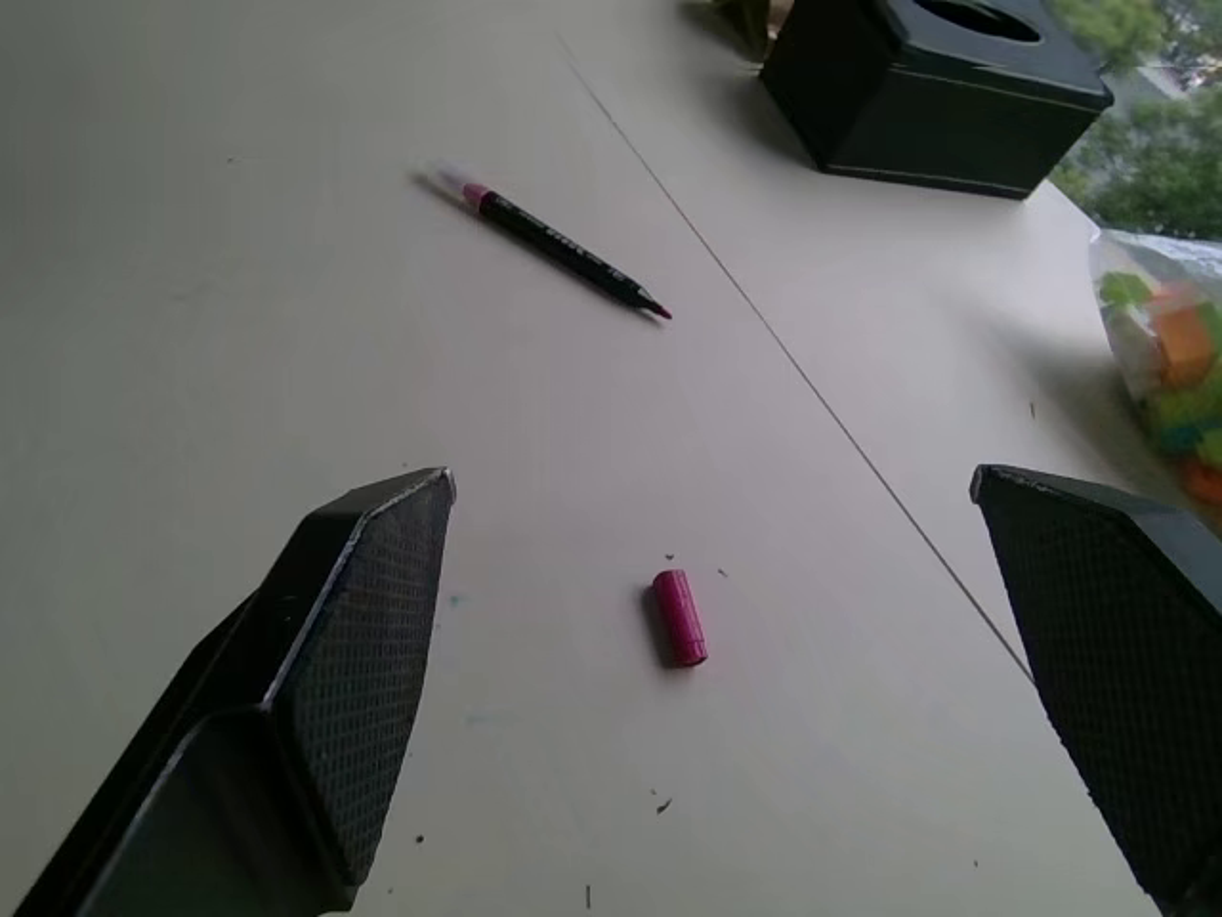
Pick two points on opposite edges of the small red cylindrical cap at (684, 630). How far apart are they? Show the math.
True span ≈ 3.2 cm
Opposite edges: (666, 571), (695, 664)
Span in pixels = √((695 - 666)² + (664 - 571)²) = 97 px
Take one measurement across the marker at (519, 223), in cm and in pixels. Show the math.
True span ≈ 13.5 cm
Opposite edges: (434, 170), (670, 318)
Span in pixels = √((670 - 434)² + (318 - 170)²) = 279 px
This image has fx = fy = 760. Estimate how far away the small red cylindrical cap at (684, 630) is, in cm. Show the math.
Distance from the camera = focal length × true span / span in pixels = 760 × 3.2 / 97 = 25.1 cm
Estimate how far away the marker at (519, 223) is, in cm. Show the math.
Distance from the camera = focal length × true span / span in pixels = 760 × 13.5 / 279 = 36.8 cm
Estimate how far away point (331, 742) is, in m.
0.065
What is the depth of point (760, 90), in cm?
53.4
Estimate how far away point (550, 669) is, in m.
0.230
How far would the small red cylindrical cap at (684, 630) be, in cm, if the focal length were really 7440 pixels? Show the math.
Distance from the camera = focal length × true span / span in pixels = 7440 × 3.2 / 97 = 245.4 cm
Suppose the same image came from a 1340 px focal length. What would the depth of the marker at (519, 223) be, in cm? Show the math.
Distance from the camera = focal length × true span / span in pixels = 1340 × 13.5 / 279 = 64.8 cm
